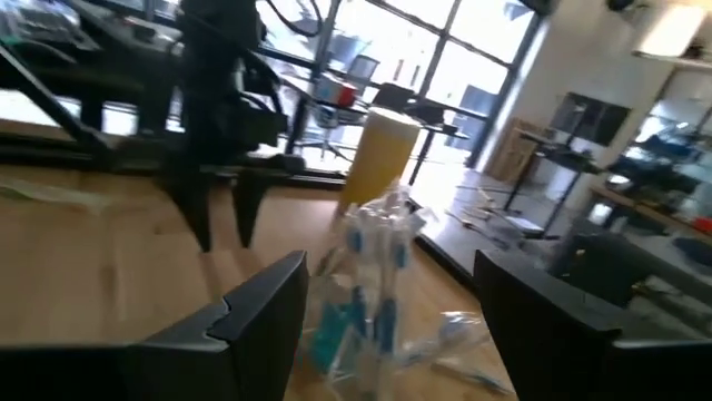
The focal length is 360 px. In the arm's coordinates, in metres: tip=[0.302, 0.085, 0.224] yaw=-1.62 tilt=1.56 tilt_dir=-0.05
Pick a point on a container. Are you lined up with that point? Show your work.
Container: pixel (373, 277)
Going straight down, the gripper lands: below the picture
Error right in the picture ≈ 0.026 m
Error up in the picture ≈ 0.153 m
Picture right, in the arm's axes = (cos(yaw), sin(yaw)) = (cos(-1.62), sin(-1.62)) = (-0.049, -0.999)
Picture up, in the arm's axes = (-sin(yaw), cos(yaw)) = (0.999, -0.049)
Move = error right × picture right + error up × picture up = 0.026 × (-0.049, -0.999) + 0.153 × (0.999, -0.049) = (0.152, -0.033) m
New position = tip + move = (0.302, 0.085) + (0.152, -0.033) = (0.454, 0.052) m
Distance to move = √(0.152² + (-0.033)²) = 0.156 m
Lined up (within 0.02 m)? 0.156 ≥ 0.02, so no
